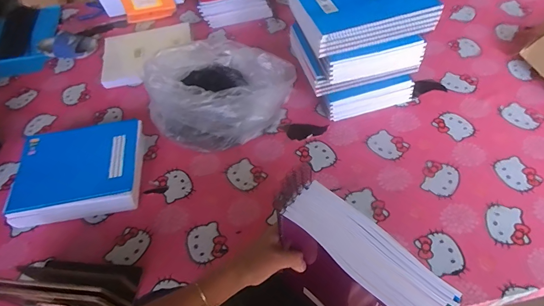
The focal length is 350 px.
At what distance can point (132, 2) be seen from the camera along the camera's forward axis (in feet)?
3.905

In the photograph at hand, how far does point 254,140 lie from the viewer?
2.719ft

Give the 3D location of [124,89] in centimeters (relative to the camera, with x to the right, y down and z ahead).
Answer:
(-41.7, -17.7, 99.0)

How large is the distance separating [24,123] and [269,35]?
2.443 ft

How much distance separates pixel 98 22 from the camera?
1249 mm

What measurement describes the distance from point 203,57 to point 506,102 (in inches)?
29.48

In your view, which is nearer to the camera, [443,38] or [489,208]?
[489,208]

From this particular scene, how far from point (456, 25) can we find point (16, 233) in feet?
4.152

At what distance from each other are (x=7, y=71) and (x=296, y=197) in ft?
3.627

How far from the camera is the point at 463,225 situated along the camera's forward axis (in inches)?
25.78

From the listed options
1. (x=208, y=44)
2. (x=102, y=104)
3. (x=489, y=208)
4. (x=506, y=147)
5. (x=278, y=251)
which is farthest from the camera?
(x=102, y=104)

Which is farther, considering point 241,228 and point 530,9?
point 530,9

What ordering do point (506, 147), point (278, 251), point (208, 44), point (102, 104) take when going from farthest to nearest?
point (102, 104) > point (208, 44) > point (506, 147) > point (278, 251)

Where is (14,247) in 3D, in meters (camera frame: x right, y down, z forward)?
(-0.536, 0.199, 0.722)

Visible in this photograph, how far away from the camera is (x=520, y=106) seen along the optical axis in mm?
819

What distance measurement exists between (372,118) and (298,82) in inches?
8.87

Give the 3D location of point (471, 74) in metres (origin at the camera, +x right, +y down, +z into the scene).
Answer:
(0.521, -0.205, 0.902)

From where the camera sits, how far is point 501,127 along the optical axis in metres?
0.782

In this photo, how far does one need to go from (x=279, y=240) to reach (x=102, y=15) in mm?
1142

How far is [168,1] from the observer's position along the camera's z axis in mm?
1201

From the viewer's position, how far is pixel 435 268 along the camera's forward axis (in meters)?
0.607

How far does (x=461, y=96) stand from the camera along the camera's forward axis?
2.817 feet

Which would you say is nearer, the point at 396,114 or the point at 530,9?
the point at 396,114
